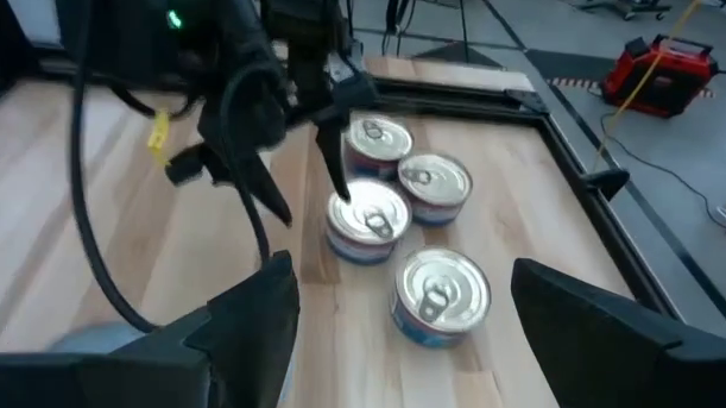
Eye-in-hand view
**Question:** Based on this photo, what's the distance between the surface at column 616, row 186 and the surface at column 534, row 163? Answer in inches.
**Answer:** Approx. 4.2 inches.

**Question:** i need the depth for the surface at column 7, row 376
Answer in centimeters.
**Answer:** Approx. 3.4 centimeters.

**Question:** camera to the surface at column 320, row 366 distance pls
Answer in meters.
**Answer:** Approx. 0.310 meters.

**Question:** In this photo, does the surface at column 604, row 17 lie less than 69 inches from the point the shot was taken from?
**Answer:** No.

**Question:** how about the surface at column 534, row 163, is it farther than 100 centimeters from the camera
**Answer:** No.

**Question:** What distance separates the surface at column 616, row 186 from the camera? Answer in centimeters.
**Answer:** Approx. 49.3 centimeters.

